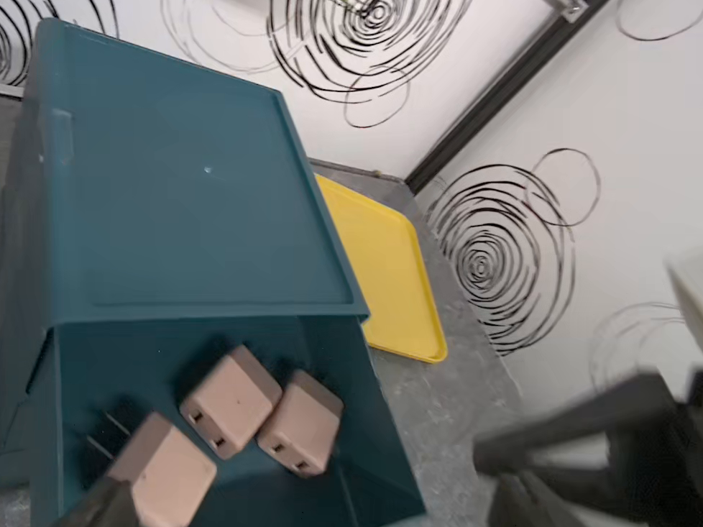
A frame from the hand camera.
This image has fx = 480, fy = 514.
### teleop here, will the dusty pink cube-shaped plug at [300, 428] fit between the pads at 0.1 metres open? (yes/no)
yes

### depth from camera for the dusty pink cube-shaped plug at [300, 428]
The dusty pink cube-shaped plug at [300, 428] is at a depth of 28.8 centimetres.

